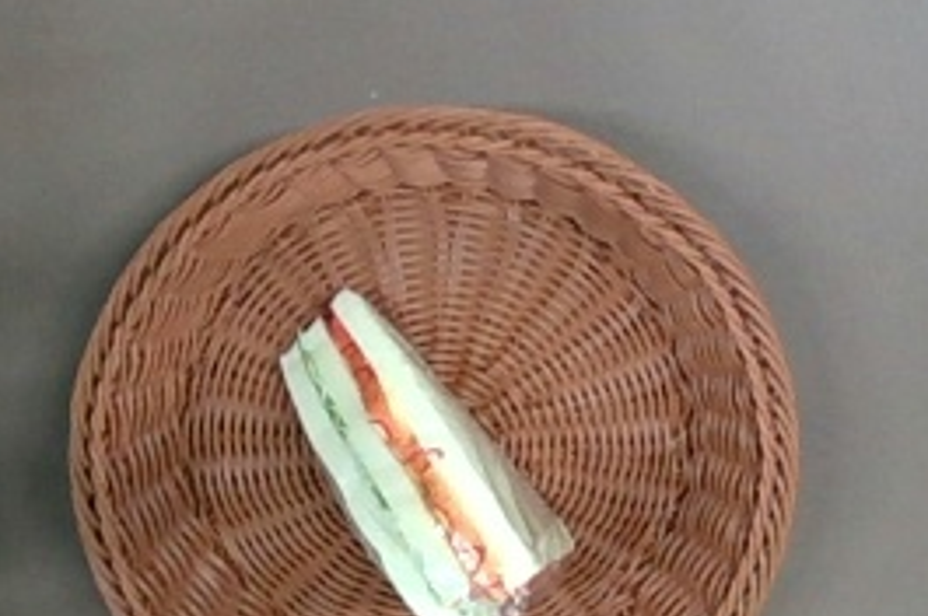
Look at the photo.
If an opening were sized for the round reddish-brown basket seen at (555, 281) but the sandwich needed to pass through, would it be too wide or too narrow?
[A] too wide
[B] too narrow
Answer: A
Which of the sandwich or the round reddish-brown basket seen at (555, 281) would be the wrong answer to 'which is bigger in real life?'
[A] the round reddish-brown basket
[B] the sandwich
Answer: B
